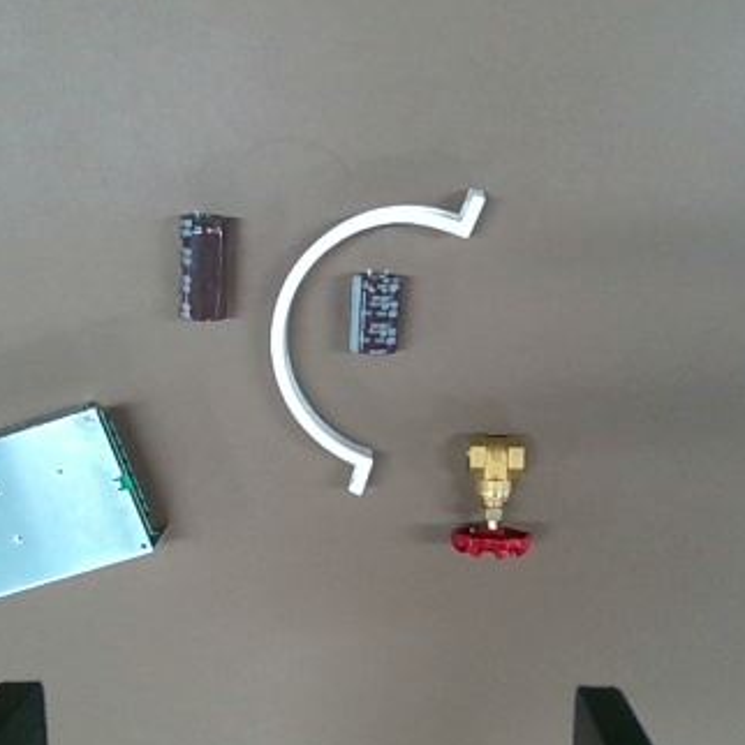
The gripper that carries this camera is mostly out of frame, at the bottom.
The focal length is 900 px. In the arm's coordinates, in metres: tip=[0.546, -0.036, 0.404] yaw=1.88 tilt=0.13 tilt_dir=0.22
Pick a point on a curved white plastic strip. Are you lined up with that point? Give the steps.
Curved white plastic strip: pixel (447, 223)
Going straight down, the gripper lands at: (356, 354)
Gap right in the picture ≈ 0.055 m
Gap up in the picture ≈ 0.081 m
Picture right, in the arm's axes = (cos(yaw), sin(yaw)) = (cos(1.88), sin(1.88)) = (-0.304, 0.953)
Picture up, in the arm's axes = (-sin(yaw), cos(yaw)) = (-0.953, -0.304)
Move = gap right * picture right + gap up * picture up = 0.055 * (-0.304, 0.953) + 0.081 * (-0.953, -0.304) = (-0.094, 0.028) m
Goal = tip + move = (0.546, -0.036) + (-0.094, 0.028) = (0.452, -0.008) m
Length of the move = sqrt((-0.094)^2 + 0.028^2) = 0.098 m
Lined up (within 0.02 m)? 0.098 >= 0.02, so no
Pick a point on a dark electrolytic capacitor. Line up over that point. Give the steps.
Dark electrolytic capacitor: pixel (202, 230)
Going straight down, the gripper lands at: (356, 354)
Gap right in the picture ≈ -0.087 m
Gap up in the picture ≈ 0.080 m
Picture right, in the arm's axes = (cos(yaw), sin(yaw)) = (cos(1.88), sin(1.88)) = (-0.304, 0.953)
Picture up, in the arm's axes = (-sin(yaw), cos(yaw)) = (-0.953, -0.304)
Move = gap right * picture right + gap up * picture up = -0.087 * (-0.304, 0.953) + 0.080 * (-0.953, -0.304) = (-0.050, -0.107) m
Goal = tip + move = (0.546, -0.036) + (-0.050, -0.107) = (0.496, -0.143) m
Length of the move = sqrt((-0.050)^2 + (-0.107)^2) = 0.118 m
Lined up before the move (within 0.02 m)? 0.118 >= 0.02, so no
